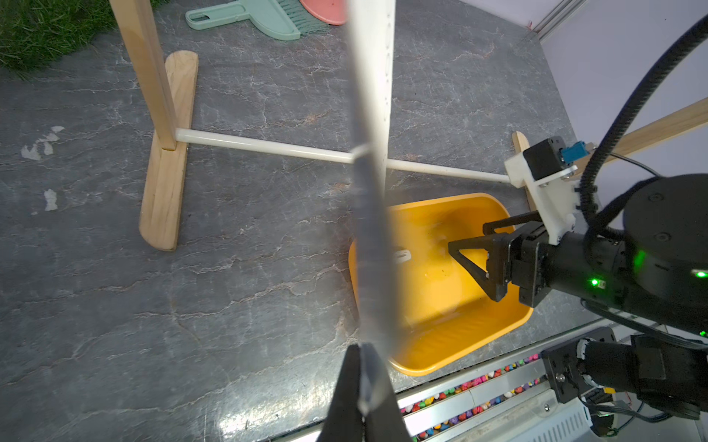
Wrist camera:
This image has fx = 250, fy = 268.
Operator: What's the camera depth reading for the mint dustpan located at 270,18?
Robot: 14.3 inches
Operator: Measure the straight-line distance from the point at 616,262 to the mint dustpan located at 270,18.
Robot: 18.7 inches
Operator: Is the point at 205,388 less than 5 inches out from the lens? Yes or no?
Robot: no
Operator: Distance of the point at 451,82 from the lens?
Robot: 19.4 inches
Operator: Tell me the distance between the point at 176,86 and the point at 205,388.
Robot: 11.9 inches
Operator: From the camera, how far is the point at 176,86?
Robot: 11.2 inches
